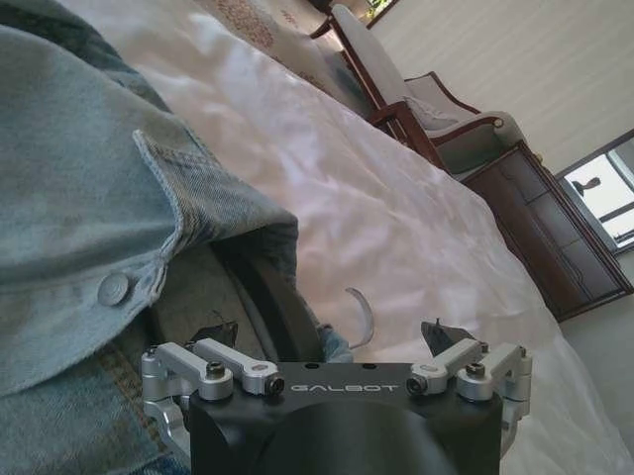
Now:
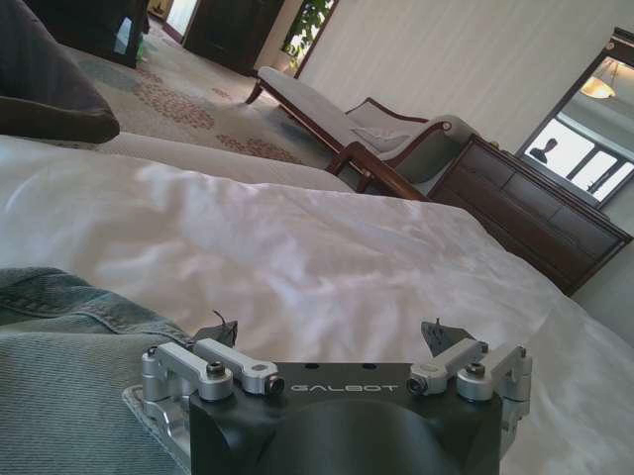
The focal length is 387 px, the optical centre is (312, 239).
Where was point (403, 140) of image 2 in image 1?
[451, 123]
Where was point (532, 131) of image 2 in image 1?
[580, 158]
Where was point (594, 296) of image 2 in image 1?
[575, 334]
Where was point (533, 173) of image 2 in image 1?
[565, 199]
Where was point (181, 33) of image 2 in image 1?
out of view
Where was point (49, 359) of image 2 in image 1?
[77, 79]
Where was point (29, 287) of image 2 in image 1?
[72, 34]
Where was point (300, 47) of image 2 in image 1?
[382, 0]
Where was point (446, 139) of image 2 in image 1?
[493, 136]
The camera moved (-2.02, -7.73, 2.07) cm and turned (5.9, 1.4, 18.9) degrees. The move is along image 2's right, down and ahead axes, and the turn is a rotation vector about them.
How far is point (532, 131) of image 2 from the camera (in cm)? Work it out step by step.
Same point in image 1: (580, 158)
Lens distortion: small
With the camera's turn undone = (580, 158) rotated by (-5.9, -1.4, -18.9) degrees = (527, 122)
Disparity in y = 122 - 131 = -9 px, too small to triangulate
Depth by eye ≈ 266.1 cm
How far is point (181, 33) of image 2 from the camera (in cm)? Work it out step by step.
Same point in image 1: out of view, so can't triangulate
Depth by eye ≈ 364.2 cm
